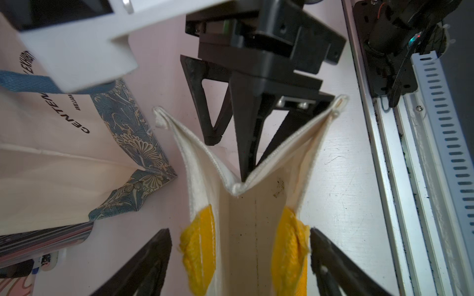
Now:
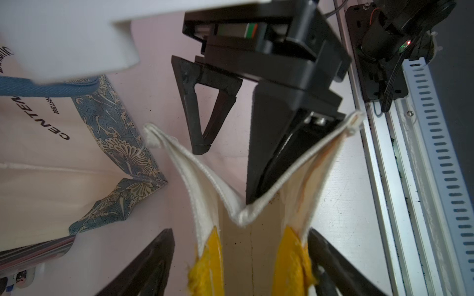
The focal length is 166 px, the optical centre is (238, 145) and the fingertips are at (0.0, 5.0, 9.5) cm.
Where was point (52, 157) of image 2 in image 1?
[76, 147]
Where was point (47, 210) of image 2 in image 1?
[71, 196]
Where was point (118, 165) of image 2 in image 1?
[132, 158]
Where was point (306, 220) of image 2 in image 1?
[300, 196]
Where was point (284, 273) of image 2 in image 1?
[280, 244]
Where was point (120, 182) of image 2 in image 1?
[133, 174]
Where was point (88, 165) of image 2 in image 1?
[106, 156]
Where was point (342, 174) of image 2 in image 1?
[347, 169]
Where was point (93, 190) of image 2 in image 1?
[110, 180]
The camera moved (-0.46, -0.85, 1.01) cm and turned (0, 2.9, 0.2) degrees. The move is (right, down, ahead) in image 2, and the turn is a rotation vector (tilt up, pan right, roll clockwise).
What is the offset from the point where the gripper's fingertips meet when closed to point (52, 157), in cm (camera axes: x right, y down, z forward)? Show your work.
Match in image 1: (76, 147)
Lens distortion: small
Without the rotation = (76, 147) rotated by (0, -2.9, -0.2) degrees = (59, 148)
Disparity in y = 148 - 157 = -9 px, too small to triangulate
Depth ~ 16.5 cm
Right of the camera = (x - centre x) * depth / focal length = (52 - 238) * 16.5 / 166 = -18.5 cm
Down from the camera = (y - centre y) * depth / focal length = (157 - 145) * 16.5 / 166 = 1.2 cm
Offset = (right, down, depth) - fingertips = (-18.5, 1.2, 16.5) - (0.0, 5.0, 9.5) = (-18.5, -3.8, 7.0) cm
Between the fingers? no
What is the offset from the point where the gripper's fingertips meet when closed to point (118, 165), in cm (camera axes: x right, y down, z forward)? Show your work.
Match in image 1: (132, 158)
Lens distortion: small
Without the rotation = (132, 158) rotated by (0, -2.9, -0.2) degrees = (120, 159)
Disparity in y = 159 - 165 = -6 px, too small to triangulate
Depth ~ 24.9 cm
Right of the camera ~ -18.0 cm
Down from the camera ~ 2.8 cm
Offset = (right, down, depth) - fingertips = (-18.0, 2.8, 24.9) - (0.0, 5.0, 9.5) = (-18.0, -2.2, 15.4) cm
Between the fingers? no
